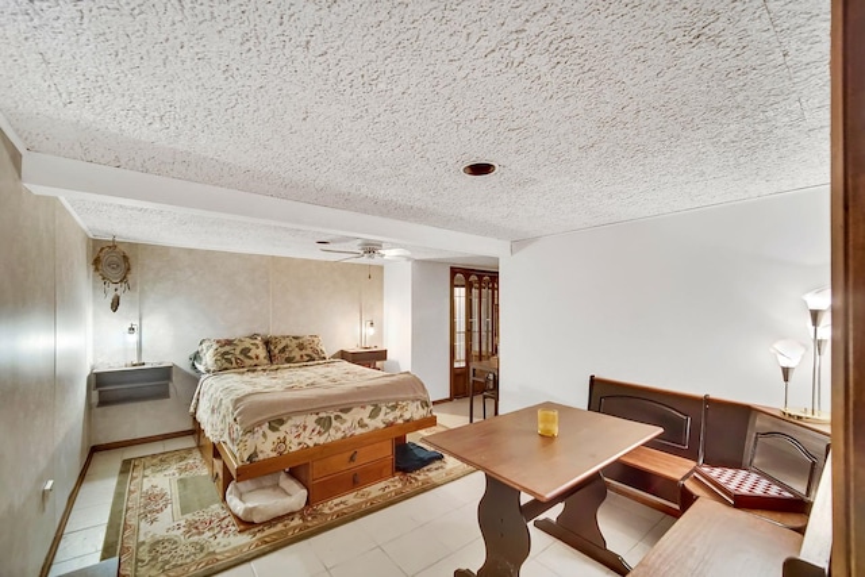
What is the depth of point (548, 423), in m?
1.954
